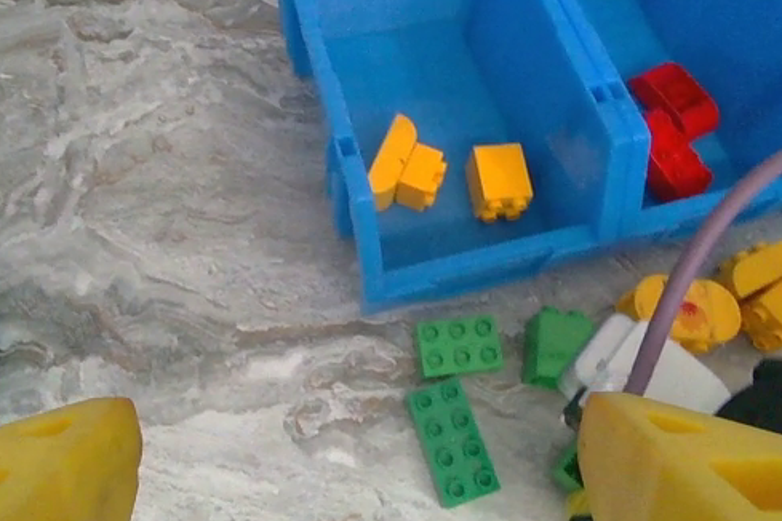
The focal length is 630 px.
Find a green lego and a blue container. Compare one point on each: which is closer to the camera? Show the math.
Green lego: pixel (459, 464), depth ≈ 34.3 cm
Blue container: pixel (491, 13), depth ≈ 44.1 cm
Compare the depths: 34.3 < 44.1
Answer: green lego
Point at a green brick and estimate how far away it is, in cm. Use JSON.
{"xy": [555, 333], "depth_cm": 36.4}
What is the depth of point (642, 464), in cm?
7.4
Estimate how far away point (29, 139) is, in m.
0.446
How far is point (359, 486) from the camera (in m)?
0.353
